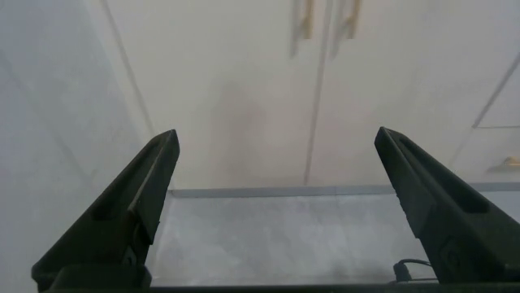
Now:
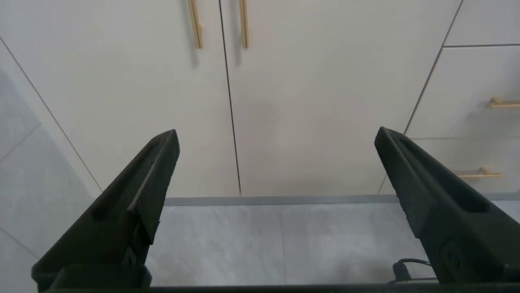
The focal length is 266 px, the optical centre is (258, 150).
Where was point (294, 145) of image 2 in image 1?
[369, 136]
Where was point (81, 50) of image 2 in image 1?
[190, 44]
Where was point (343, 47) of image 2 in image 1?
[434, 43]
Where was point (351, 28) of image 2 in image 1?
[445, 25]
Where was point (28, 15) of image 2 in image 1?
[149, 11]
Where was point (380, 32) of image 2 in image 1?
[471, 28]
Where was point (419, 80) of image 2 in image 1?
[496, 74]
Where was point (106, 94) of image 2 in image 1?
[203, 86]
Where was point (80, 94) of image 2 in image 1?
[177, 86]
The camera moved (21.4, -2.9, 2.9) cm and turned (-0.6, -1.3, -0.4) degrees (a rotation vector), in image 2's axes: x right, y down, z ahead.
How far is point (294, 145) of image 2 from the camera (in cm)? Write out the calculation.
Same point in image 1: (369, 136)
Lens distortion: small
Without the rotation = (369, 136) rotated by (0.6, 1.3, 0.4) degrees = (376, 134)
Parallax in x = 376 - 294 = 82 px
Pixels from centre = 376 - 258 = 118 px
Depth = (focal length * move right - pixels from centre * move ahead) / parallax = (266 * 21.4 - 118 * 2.9) / 82 = (5692.4 - 342.2) / 82 = 5350.2 / 82 = 65.2 cm
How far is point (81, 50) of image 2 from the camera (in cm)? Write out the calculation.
Same point in image 1: (190, 44)
Lens distortion: small
Without the rotation = (190, 44) rotated by (0.6, 1.3, 0.4) degrees = (197, 41)
Parallax in x = 197 - 81 = 116 px
Pixels from centre = 197 - 258 = -61 px
Depth = (focal length * move right - pixels from centre * move ahead) / parallax = (266 * 21.4 - (-61) * 2.9) / 116 = (5692.4 - (-176.9)) / 116 = 5869.3 / 116 = 50.6 cm
